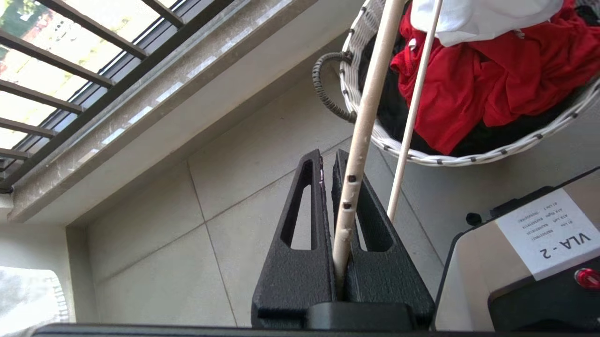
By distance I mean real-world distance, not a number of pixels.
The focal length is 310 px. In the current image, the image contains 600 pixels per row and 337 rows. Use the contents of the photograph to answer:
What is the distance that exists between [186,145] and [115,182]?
0.293 m

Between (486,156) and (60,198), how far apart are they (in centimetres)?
123.2

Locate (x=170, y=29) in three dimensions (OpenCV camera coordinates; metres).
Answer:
(-0.316, -0.349, 0.734)

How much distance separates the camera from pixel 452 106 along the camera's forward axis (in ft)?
1.454

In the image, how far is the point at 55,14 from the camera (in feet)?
2.125

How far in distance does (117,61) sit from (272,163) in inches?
19.59

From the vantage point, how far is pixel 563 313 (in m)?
0.419

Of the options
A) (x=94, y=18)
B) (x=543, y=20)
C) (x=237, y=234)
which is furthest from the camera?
(x=237, y=234)

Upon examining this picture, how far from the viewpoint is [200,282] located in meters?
0.982

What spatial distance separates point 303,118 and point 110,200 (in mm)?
809

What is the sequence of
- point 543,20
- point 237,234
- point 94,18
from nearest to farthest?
1. point 543,20
2. point 94,18
3. point 237,234

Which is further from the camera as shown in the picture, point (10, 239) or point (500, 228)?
point (10, 239)

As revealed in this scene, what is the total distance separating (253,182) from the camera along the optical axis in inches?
38.14

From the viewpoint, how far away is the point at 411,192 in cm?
76.7

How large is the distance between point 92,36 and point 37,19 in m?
0.098

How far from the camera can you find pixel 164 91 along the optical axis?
79.1cm

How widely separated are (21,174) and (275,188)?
0.812 metres

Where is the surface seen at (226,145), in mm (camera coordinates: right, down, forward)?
(-252, -92, 1033)

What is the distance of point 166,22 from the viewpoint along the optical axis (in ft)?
2.426

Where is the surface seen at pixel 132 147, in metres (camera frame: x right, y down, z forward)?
(-0.511, -0.077, 0.919)

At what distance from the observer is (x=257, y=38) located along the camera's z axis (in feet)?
2.365

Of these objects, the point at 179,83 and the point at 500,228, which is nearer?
the point at 500,228
